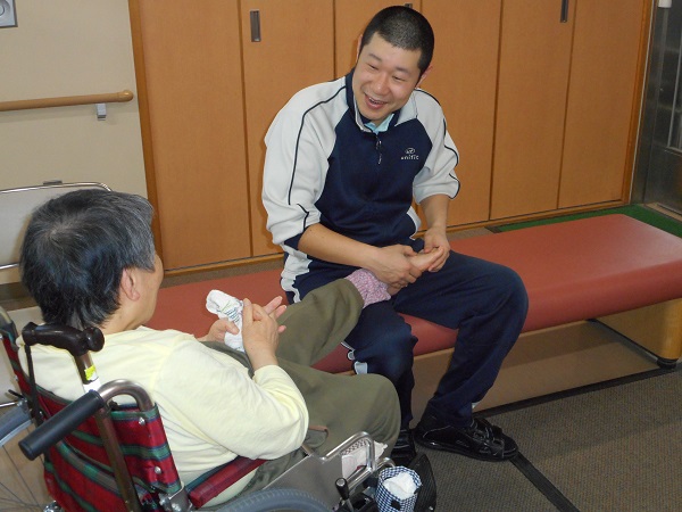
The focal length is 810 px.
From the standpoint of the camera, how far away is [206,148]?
3.49 meters

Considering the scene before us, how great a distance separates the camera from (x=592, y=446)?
2.38m

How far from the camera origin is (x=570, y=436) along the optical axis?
2436 mm

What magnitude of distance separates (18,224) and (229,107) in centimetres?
138

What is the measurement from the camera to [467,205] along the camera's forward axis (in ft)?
13.5

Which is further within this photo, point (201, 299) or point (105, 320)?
point (201, 299)

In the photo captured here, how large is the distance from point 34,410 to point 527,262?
5.61 feet

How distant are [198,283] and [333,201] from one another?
0.57m

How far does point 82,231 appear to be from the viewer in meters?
1.25

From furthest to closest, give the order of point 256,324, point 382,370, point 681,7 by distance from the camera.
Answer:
point 681,7, point 382,370, point 256,324

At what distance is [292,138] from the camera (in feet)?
7.08

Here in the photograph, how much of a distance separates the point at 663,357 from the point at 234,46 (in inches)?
82.0

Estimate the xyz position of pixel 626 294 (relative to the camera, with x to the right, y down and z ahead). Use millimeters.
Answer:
(889, 118, 2504)

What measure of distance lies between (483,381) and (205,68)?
1866 millimetres

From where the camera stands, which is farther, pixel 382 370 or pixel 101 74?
pixel 101 74

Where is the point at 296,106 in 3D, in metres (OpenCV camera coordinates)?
(-0.12, -0.41, 2.19)

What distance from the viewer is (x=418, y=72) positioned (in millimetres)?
2152

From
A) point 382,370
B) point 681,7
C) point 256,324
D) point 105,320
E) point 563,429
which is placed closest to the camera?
point 105,320

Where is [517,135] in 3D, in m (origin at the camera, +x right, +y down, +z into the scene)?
(0.90, -0.61, 4.08)

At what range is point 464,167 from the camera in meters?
4.03

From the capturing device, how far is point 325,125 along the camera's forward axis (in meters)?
2.18

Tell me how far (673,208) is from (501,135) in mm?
1051

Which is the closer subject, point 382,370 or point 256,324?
point 256,324
